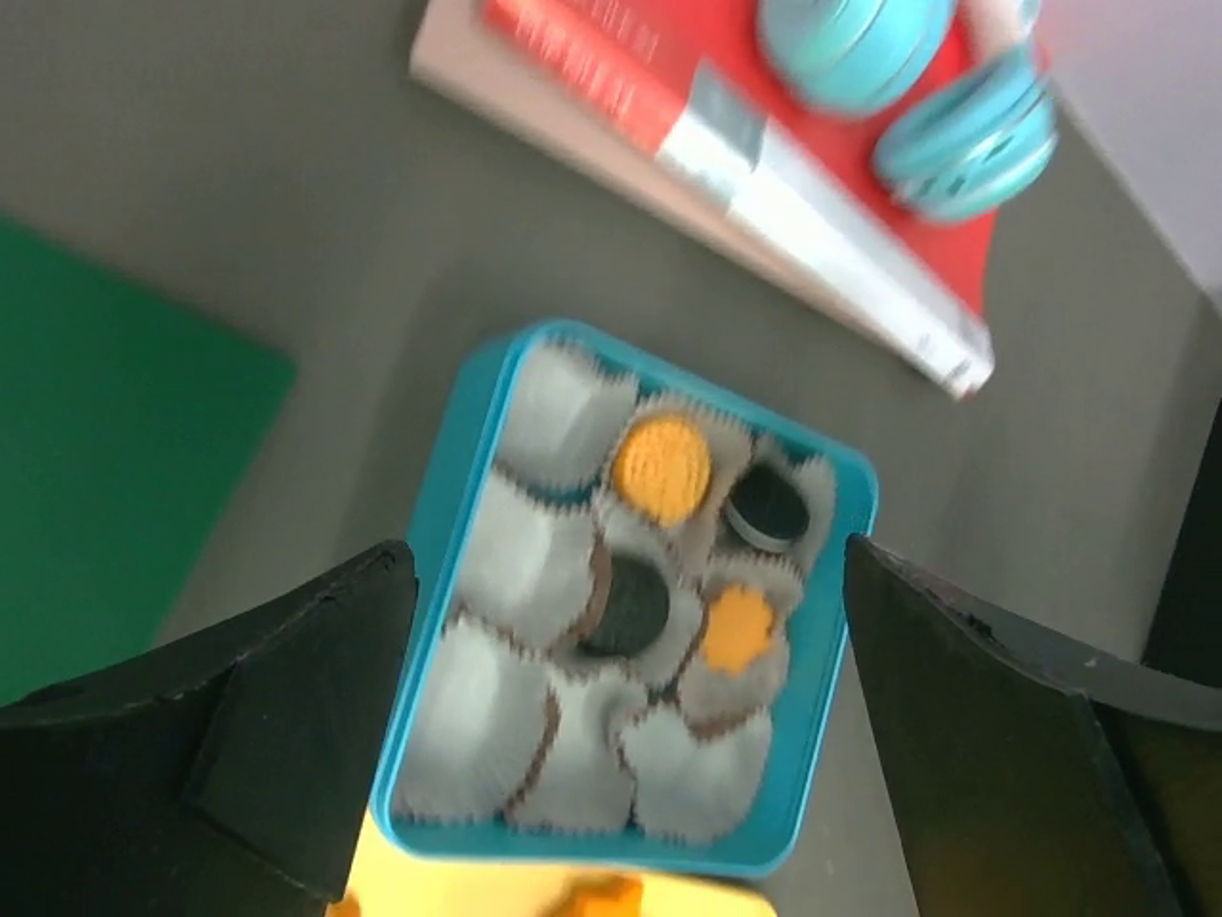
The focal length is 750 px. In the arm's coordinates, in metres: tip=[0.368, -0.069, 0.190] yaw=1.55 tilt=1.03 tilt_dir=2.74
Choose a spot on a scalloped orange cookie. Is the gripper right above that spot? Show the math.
Scalloped orange cookie: at (663, 463)
Spot straight below the gripper: (455, 535)
Offset right in the picture ≈ 0.105 m
Offset up in the picture ≈ 0.027 m
Picture right, in the arm's axes = (cos(yaw), sin(yaw)) = (cos(1.55), sin(1.55)) = (0.021, 1.000)
Picture up, in the arm's axes = (-sin(yaw), cos(yaw)) = (-1.000, 0.021)
Move = offset right × picture right + offset up × picture up = 0.105 × (0.021, 1.000) + 0.027 × (-1.000, 0.021) = (-0.025, 0.106) m
Goal = tip + move = (0.368, -0.069) + (-0.025, 0.106) = (0.343, 0.037) m
Distance to move = √((-0.025)² + 0.106²) = 0.109 m
Lined up (within 0.02 m)? 0.109 ≥ 0.02, so no
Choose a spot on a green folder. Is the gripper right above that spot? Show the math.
Green folder: at (138, 409)
Spot straight below the gripper: (455, 535)
Offset right in the picture ≈ -0.091 m
Offset up in the picture ≈ 0.041 m
Picture right, in the arm's axes = (cos(yaw), sin(yaw)) = (cos(1.55), sin(1.55)) = (0.021, 1.000)
Picture up, in the arm's axes = (-sin(yaw), cos(yaw)) = (-1.000, 0.021)
Move = offset right × picture right + offset up × picture up = -0.091 × (0.021, 1.000) + 0.041 × (-1.000, 0.021) = (-0.043, -0.090) m
Goal = tip + move = (0.368, -0.069) + (-0.043, -0.090) = (0.325, -0.159) m
Distance to move = √((-0.043)² + (-0.090)²) = 0.100 m
Lined up (within 0.02 m)? 0.100 ≥ 0.02, so no
